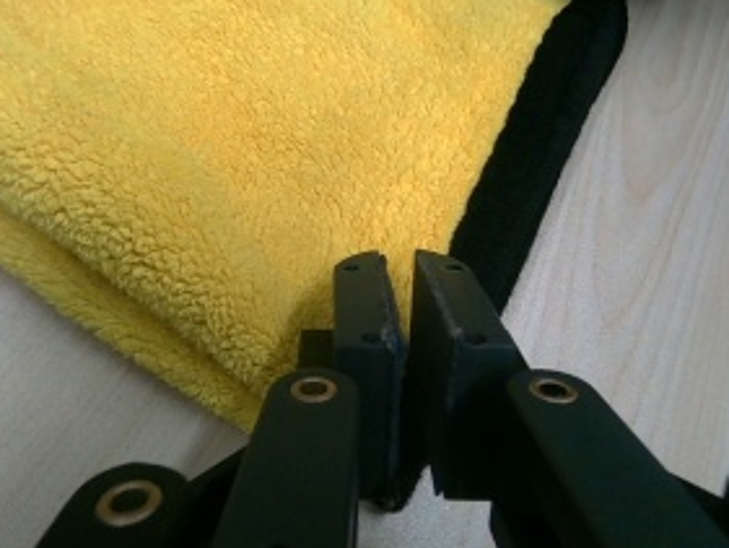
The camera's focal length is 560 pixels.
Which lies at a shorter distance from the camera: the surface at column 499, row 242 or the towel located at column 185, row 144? The towel located at column 185, row 144.
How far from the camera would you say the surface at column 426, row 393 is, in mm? 84 mm.
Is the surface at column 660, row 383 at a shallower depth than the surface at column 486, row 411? No.
